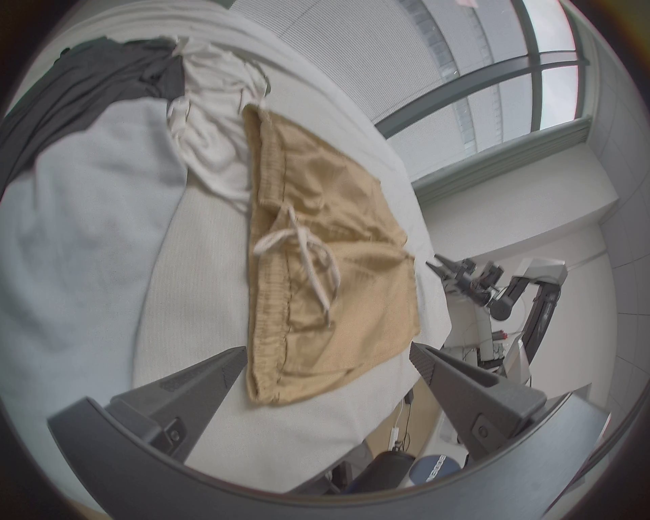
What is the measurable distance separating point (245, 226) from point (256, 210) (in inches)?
0.82

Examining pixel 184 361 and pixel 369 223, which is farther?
pixel 369 223

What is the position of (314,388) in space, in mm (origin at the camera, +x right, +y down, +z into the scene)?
(-12, 143, 166)

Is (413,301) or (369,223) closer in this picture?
(369,223)

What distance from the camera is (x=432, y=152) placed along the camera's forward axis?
4.241 feet

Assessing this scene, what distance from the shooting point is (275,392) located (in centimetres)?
13.1

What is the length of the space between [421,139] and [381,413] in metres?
1.761

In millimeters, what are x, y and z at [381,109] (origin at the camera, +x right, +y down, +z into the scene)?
(433, -1149, 1043)

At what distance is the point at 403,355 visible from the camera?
343 millimetres

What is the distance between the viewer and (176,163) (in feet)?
0.369

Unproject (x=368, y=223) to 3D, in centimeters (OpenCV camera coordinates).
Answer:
(8.3, -7.0, 32.9)

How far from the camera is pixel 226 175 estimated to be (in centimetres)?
16.1

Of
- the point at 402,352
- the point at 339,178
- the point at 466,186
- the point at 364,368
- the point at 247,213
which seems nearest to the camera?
the point at 247,213

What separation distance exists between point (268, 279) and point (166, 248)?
3.62 inches

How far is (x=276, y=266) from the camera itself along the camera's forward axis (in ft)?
0.541

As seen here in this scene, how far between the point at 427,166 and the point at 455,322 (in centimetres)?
201.7

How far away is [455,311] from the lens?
198.6 cm

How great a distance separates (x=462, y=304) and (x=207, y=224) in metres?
2.738

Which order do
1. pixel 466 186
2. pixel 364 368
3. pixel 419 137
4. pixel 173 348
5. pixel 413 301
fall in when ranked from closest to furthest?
1. pixel 173 348
2. pixel 364 368
3. pixel 413 301
4. pixel 419 137
5. pixel 466 186

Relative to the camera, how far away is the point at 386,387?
26.6 cm

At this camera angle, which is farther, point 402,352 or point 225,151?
point 402,352

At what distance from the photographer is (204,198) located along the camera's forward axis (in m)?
0.143

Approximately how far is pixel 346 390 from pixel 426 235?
3.509 feet
